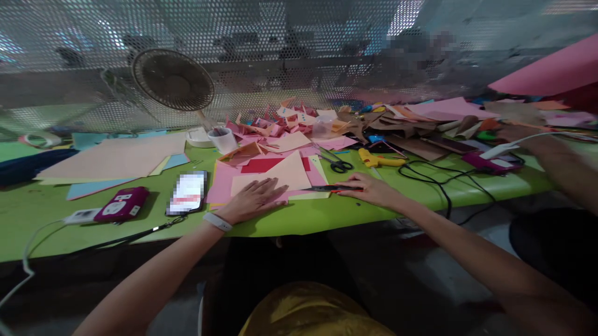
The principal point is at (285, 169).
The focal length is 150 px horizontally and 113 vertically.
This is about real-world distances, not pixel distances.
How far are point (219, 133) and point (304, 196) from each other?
0.361 m

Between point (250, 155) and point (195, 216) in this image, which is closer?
point (195, 216)

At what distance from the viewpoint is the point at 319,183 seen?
1.286ft

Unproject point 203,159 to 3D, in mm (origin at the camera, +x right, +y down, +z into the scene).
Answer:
(-279, -46, 501)

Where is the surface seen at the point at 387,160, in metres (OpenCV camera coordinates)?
(0.301, -0.035, 0.433)

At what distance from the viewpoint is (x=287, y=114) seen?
55.4 cm

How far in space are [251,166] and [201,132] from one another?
1.032 ft

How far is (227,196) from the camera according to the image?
0.375m

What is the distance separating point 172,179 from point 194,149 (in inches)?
7.16

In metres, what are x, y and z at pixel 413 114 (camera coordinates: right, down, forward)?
(0.566, -0.327, 0.647)

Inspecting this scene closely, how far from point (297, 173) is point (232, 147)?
243 mm

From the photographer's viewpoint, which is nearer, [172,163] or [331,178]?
[331,178]

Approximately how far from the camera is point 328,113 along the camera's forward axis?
2.127ft

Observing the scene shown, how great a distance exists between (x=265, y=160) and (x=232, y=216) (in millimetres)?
253

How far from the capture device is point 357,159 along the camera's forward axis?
1.543ft

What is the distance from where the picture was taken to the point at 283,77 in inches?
65.91

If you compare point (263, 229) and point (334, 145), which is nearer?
point (263, 229)

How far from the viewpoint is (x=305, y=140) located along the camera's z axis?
21.19 inches

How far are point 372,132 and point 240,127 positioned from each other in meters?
0.511

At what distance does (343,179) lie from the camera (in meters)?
0.406

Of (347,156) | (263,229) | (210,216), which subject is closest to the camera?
(210,216)

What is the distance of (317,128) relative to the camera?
0.589 meters

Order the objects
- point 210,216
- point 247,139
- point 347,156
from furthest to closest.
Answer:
point 247,139, point 347,156, point 210,216
